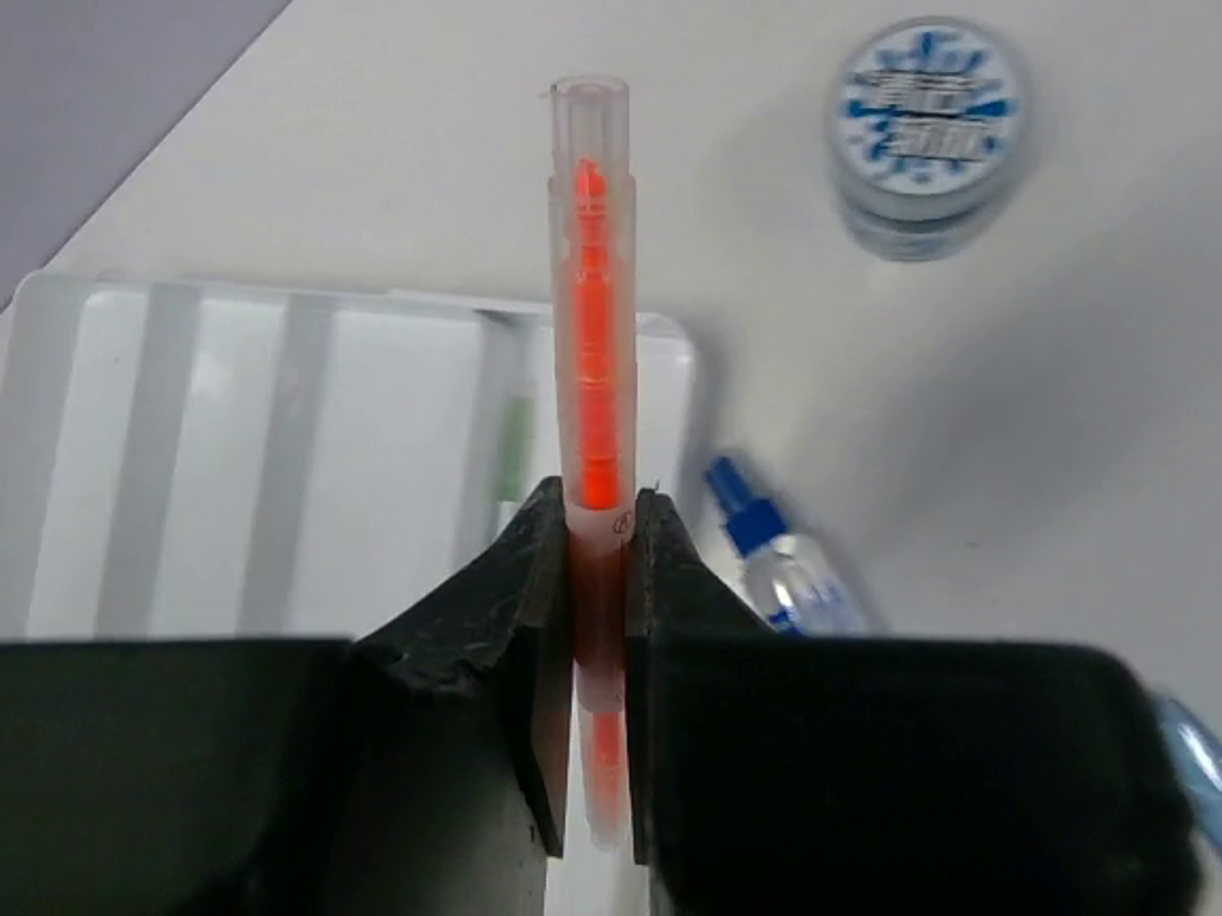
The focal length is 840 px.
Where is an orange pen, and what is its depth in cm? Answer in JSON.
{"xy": [591, 183], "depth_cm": 8.9}
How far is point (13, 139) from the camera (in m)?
0.394
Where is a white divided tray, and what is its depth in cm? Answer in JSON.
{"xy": [228, 460], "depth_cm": 40.5}
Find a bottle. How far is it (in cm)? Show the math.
Pixel: (795, 587)
Endpoints: (742, 580), (806, 537)
Apparent span = √((806 − 742)² + (580 − 537)²) = 77 px
Physical span ≈ 2.9 cm
Distance = focal length × physical span ÷ apparent span = 840 × 2.9 ÷ 77 = 31.6 cm
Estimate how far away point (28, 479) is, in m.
0.427
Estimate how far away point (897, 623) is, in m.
0.321
